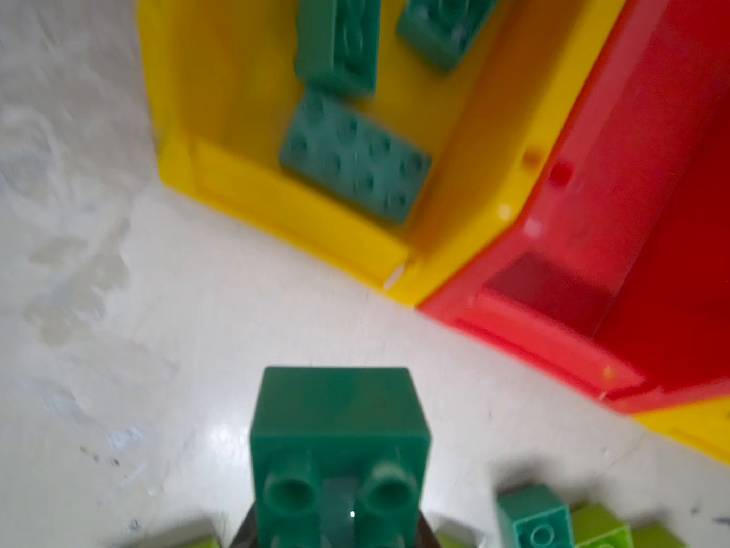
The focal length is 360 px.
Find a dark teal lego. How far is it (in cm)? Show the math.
Pixel: (338, 150)
Endpoints: (291, 124), (419, 191)
Apparent span = sqrt((419 - 291)^2 + (191 - 124)^2) = 144 px
Real span: about 6.2 cm
Distance from the camera = focal length * real span / apparent span = 360 * 6.2 / 144 = 15.5 cm
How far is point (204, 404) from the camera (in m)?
0.196
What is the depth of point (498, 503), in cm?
21.0
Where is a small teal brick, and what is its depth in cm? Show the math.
Pixel: (338, 24)
Endpoints: (298, 45), (378, 48)
Apparent span = sqrt((378 - 298)^2 + (48 - 45)^2) = 80 px
Real span: about 3.4 cm
Distance from the camera = focal length * real span / apparent span = 360 * 3.4 / 80 = 15.3 cm
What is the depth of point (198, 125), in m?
0.137
